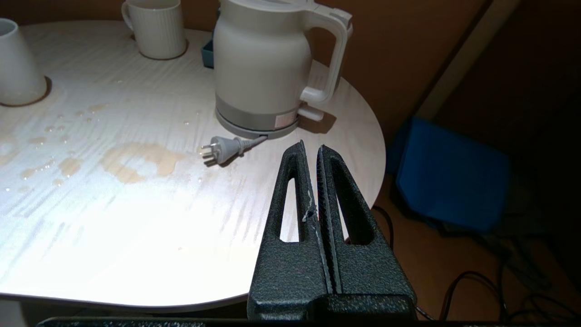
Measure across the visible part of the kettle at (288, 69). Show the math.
Physical size ≈ 17.1 cm
Opposite edges: (214, 69), (340, 69)
Size in the image = 340 - 214 = 126 px
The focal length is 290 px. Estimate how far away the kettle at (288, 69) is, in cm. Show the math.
Depth = focal length · physical size / size in the image = 290 · 17.1 / 126 = 39.4 cm
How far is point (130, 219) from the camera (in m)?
0.332
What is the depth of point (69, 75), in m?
0.507
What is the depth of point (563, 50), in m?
0.630
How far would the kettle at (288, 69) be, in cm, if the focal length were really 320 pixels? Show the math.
Depth = focal length · physical size / size in the image = 320 · 17.1 / 126 = 43.4 cm
